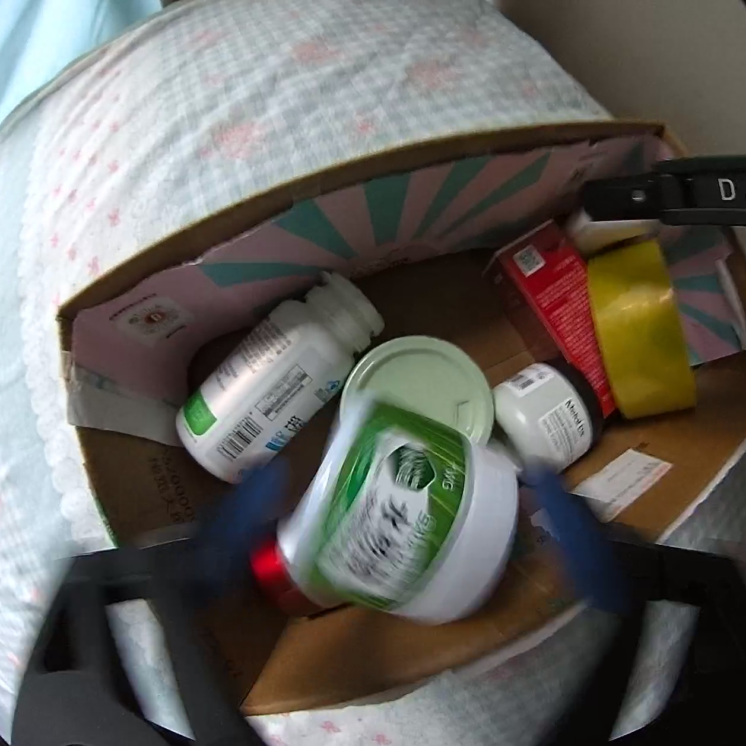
**Question:** How wide is the white bottle @ (292, 362), so I know how far to open the claw?
(A) 0.09 m
(B) 0.17 m
(C) 0.05 m
(D) 0.34 m
**Answer:** C

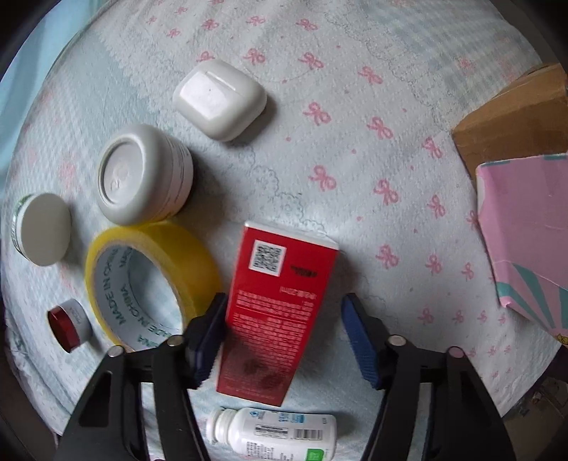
**Question:** How wide is the red box, so I know how far to open the claw?
(A) 0.02 m
(B) 0.04 m
**Answer:** B

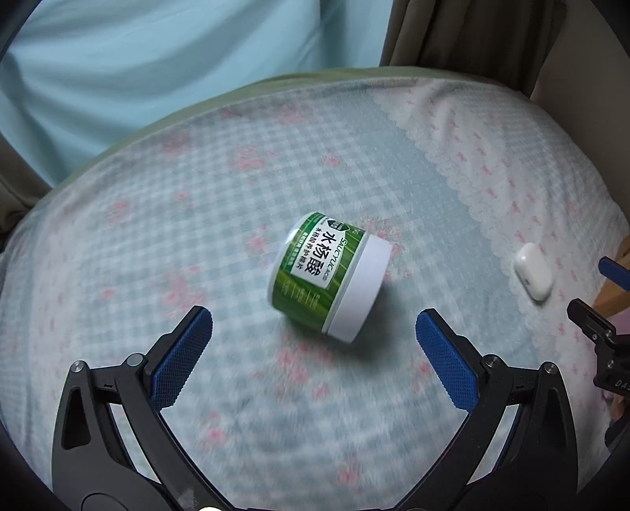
**Question:** How wide is the green label, so I know how far to open the claw (meters)? No need to be exact.
**Answer:** 0.03 m.

